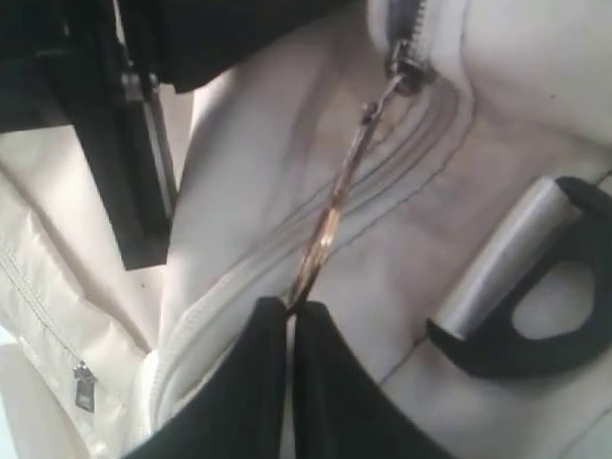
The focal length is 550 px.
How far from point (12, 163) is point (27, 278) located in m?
0.076

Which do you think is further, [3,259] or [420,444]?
[3,259]

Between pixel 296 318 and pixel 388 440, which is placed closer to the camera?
pixel 388 440

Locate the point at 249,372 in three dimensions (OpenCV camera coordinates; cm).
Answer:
(-0.9, 2.2, 8.7)

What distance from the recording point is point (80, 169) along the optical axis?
1.026 ft

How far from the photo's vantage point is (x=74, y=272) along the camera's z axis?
302mm

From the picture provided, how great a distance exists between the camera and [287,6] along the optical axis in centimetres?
14.9

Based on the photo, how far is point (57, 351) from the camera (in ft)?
1.031

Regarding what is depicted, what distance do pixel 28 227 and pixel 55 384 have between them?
0.095 m

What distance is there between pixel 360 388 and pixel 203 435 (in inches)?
1.02

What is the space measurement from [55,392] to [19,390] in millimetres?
56

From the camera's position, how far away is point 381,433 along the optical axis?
73 millimetres

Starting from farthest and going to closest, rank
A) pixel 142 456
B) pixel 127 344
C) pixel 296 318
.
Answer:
pixel 127 344 → pixel 296 318 → pixel 142 456

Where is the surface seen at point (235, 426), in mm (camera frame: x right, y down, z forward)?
(-9, 25, 73)

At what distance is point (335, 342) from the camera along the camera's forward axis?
0.099 meters

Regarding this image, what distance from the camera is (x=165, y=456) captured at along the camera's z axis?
0.065 metres

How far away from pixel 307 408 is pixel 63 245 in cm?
26.4

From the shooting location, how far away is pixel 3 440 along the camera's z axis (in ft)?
1.291

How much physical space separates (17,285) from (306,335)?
0.287 m

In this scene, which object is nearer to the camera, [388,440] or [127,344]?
[388,440]

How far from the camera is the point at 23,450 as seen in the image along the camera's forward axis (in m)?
0.357

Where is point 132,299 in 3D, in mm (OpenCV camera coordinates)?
(-88, 35, 281)

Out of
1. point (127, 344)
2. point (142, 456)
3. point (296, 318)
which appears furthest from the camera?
point (127, 344)
